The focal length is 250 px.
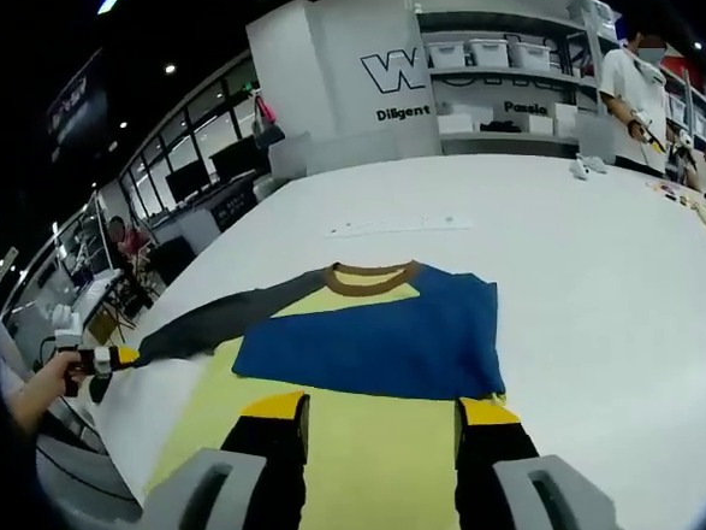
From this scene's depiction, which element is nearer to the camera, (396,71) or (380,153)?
(380,153)

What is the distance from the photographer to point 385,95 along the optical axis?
215.7 cm

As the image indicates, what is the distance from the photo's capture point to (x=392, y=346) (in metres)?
0.25

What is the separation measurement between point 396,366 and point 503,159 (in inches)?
33.49

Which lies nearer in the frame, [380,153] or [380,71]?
[380,153]

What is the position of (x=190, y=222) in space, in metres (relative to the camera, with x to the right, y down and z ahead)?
(-1.519, -0.421, 1.997)

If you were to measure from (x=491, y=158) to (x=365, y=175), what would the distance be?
1.537ft

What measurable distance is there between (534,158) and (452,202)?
575mm

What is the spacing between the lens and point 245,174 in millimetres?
2295

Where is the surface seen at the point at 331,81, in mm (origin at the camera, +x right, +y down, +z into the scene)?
(-270, -1895, 2113)

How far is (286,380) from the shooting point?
0.25 meters

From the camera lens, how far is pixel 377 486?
0.456 ft

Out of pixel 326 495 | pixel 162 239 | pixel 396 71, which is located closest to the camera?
pixel 326 495

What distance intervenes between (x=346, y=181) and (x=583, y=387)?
858mm

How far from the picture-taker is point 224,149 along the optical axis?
3.13 meters

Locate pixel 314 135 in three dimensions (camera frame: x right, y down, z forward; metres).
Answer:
(-0.413, -1.321, 2.335)

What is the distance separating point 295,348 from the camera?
27.8 cm

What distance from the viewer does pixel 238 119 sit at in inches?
122.21

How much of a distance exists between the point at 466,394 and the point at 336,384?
0.405 ft

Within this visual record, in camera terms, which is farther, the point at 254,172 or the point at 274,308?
the point at 254,172

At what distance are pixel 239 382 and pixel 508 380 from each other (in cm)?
29.1

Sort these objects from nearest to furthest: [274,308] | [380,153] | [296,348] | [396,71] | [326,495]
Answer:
[326,495], [296,348], [274,308], [380,153], [396,71]

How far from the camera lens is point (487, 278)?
29.3 cm
